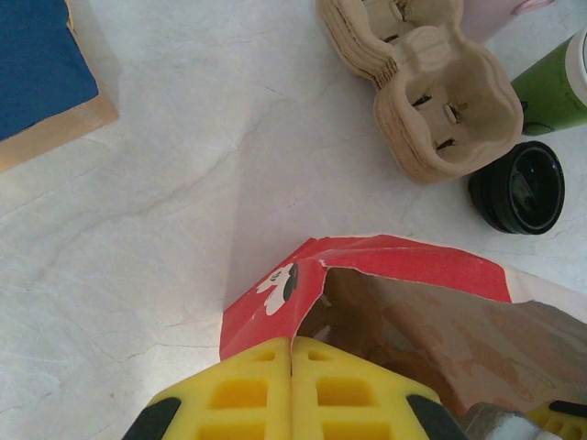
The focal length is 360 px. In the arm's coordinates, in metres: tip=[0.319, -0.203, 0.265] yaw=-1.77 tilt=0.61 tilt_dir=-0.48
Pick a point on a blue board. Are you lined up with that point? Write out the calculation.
Blue board: at (37, 55)
Where the gripper would land if lowered vertically: (237, 292)
Gap right in the image ≈ -0.160 m
Gap up in the image ≈ 0.186 m
Image right, in the arm's axes = (cos(yaw), sin(yaw)) = (cos(-1.77), sin(-1.77)) = (-0.198, -0.980)
Image up, in the arm's axes = (-sin(yaw), cos(yaw)) = (0.980, -0.198)
Move = gap right · image right + gap up · image up = -0.160 · (-0.198, -0.980) + 0.186 · (0.980, -0.198) = (0.214, 0.120) m
Goal = tip + move = (0.319, -0.203) + (0.214, 0.120) = (0.533, -0.083) m
Length of the move = √(0.214² + 0.120²) = 0.245 m
Lined up (within 0.02 m)? 0.245 ≥ 0.02, so no
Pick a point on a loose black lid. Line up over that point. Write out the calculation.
Loose black lid: at (519, 188)
Where the gripper would land if lowered vertically: (237, 292)
Gap right in the image ≈ 0.279 m
Gap up in the image ≈ 0.101 m
Image right, in the arm's axes = (cos(yaw), sin(yaw)) = (cos(-1.77), sin(-1.77)) = (-0.198, -0.980)
Image up, in the arm's axes = (-sin(yaw), cos(yaw)) = (0.980, -0.198)
Move = gap right · image right + gap up · image up = 0.279 · (-0.198, -0.980) + 0.101 · (0.980, -0.198) = (0.044, -0.293) m
Goal = tip + move = (0.319, -0.203) + (0.044, -0.293) = (0.363, -0.496) m
Length of the move = √(0.044² + (-0.293)²) = 0.296 m
Lined up before moving (within 0.02 m)? 0.296 ≥ 0.02, so no
